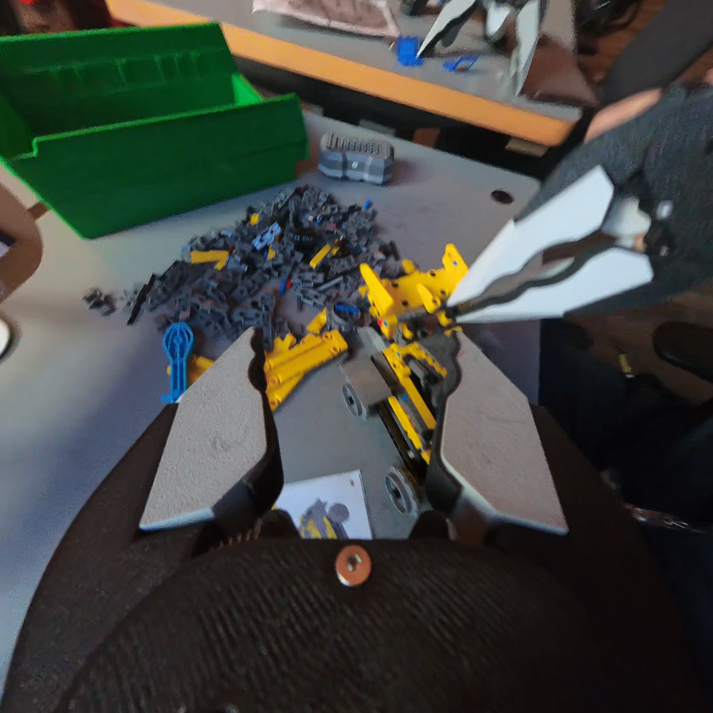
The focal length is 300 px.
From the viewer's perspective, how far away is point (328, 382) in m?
0.285

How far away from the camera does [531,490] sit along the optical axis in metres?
0.065

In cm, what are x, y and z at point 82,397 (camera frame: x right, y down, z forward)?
(-23.3, 3.5, 25.5)

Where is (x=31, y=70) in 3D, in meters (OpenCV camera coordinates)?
(-0.370, -0.325, 0.340)

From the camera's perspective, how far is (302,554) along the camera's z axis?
2.01 inches

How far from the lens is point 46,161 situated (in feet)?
0.848

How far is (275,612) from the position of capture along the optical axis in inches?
1.76

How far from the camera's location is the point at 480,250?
39.5cm

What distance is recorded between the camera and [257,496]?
0.069 m

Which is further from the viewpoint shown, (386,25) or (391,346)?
(386,25)

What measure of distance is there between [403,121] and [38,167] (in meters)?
0.494

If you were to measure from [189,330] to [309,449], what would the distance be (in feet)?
0.516

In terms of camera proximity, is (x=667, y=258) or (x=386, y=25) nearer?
(x=667, y=258)

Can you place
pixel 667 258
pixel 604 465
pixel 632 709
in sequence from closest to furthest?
pixel 632 709 < pixel 667 258 < pixel 604 465

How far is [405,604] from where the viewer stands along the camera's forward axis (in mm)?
45

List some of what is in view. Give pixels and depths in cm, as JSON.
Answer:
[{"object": "grey block", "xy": [355, 158], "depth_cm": 40.2}, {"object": "yellow bucket", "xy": [409, 285], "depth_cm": 22.0}, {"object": "printed sheet", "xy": [328, 505], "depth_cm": 23.4}, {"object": "green bin", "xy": [154, 173], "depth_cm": 31.4}, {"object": "table", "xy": [77, 424], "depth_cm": 24.5}, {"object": "yellow beam", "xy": [300, 358], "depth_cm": 28.2}]

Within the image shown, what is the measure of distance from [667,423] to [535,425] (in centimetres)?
39.2

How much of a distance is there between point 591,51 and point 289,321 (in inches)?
121.70
